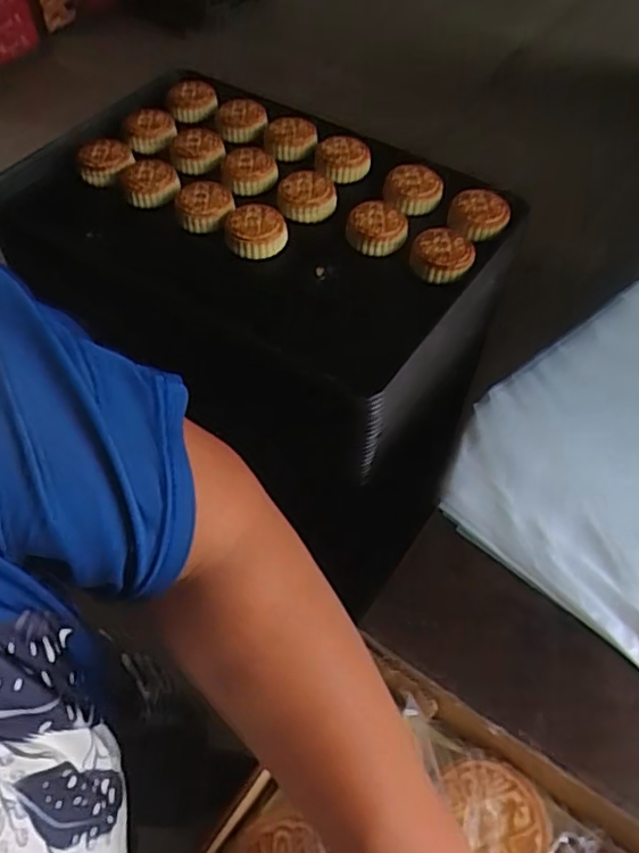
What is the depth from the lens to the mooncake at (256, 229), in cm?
80.0
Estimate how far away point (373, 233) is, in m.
0.789
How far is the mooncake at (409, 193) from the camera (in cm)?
85.2
